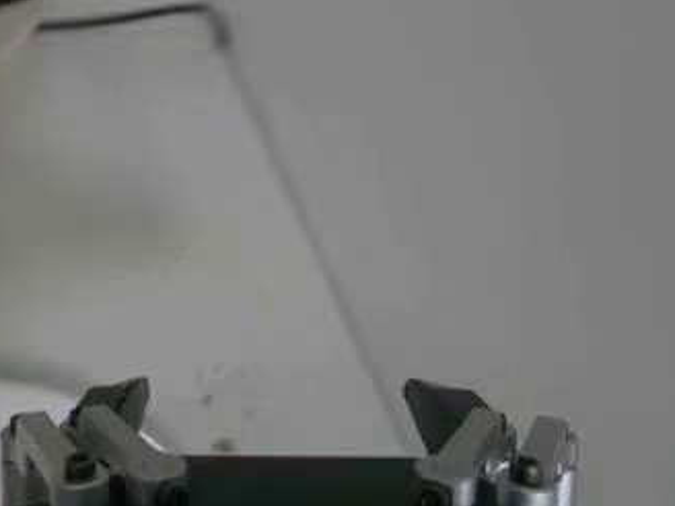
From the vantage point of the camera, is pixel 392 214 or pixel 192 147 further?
pixel 392 214

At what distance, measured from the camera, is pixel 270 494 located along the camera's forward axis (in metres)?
0.153

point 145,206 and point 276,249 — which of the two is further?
point 276,249

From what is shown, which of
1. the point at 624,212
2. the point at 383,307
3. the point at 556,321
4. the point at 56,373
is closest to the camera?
the point at 56,373

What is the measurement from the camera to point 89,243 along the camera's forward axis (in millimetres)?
386

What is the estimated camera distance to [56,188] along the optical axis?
385 mm

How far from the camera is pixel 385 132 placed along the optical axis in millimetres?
544

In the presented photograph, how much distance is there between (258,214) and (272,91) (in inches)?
4.74

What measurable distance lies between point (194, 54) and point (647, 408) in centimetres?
38.4

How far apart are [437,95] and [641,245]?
0.176 meters

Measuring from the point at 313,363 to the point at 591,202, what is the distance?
201 millimetres

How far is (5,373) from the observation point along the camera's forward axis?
1.042 ft

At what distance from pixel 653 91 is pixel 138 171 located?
307mm

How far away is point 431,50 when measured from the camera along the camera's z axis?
1.649 feet

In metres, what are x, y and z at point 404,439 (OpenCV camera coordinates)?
(0.045, 0.130, 0.486)

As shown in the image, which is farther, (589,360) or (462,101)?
(462,101)

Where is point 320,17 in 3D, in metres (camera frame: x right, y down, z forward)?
(-0.016, -0.204, 0.581)

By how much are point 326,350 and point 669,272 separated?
212 mm

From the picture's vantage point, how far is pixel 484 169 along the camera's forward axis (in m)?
0.482

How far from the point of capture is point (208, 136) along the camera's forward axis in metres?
0.478

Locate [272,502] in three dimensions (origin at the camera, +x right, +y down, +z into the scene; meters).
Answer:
(-0.015, 0.055, 0.150)

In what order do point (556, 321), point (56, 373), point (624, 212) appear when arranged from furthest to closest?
1. point (556, 321)
2. point (624, 212)
3. point (56, 373)

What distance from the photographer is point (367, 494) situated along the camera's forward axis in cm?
15.4
